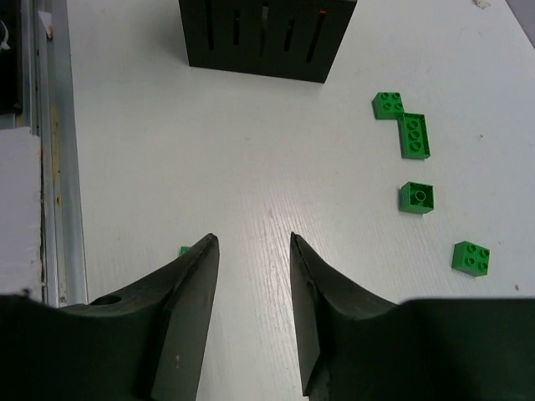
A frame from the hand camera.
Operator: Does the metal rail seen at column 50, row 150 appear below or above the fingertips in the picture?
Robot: above
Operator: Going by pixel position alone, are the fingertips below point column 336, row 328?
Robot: no
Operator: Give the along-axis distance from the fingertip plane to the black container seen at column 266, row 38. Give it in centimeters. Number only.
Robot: 31.9
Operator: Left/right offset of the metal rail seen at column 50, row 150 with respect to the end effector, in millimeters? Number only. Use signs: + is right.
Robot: -257
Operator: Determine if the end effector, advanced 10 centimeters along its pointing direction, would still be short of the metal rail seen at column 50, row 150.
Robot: yes
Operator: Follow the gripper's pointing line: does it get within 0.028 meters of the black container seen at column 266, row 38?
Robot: no
